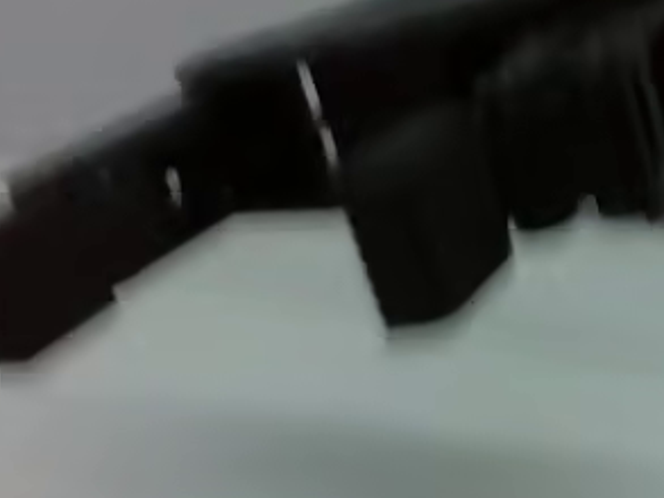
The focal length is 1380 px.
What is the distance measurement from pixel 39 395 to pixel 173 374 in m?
0.046

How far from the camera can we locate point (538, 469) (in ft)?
1.367

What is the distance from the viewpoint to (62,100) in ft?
2.638

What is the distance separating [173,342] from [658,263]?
10.00 inches

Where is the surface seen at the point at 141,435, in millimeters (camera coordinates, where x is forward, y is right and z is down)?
(431, -59, 58)

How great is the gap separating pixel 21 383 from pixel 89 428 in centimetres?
4.6

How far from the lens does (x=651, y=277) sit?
24.73 inches

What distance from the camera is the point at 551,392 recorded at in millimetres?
479

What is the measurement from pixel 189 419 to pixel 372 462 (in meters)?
0.066

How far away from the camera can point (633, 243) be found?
0.687m

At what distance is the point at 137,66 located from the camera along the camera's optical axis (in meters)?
0.789

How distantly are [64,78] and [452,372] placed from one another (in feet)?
1.268

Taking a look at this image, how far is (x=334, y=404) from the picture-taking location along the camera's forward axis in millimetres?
463

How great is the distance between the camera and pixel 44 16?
2.604ft

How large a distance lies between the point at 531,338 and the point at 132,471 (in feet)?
0.629

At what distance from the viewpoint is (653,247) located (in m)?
0.679

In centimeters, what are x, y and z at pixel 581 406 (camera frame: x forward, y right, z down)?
(46.8, 8.6, 5.4)

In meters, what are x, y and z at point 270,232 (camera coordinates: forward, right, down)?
(0.676, -0.030, -0.008)
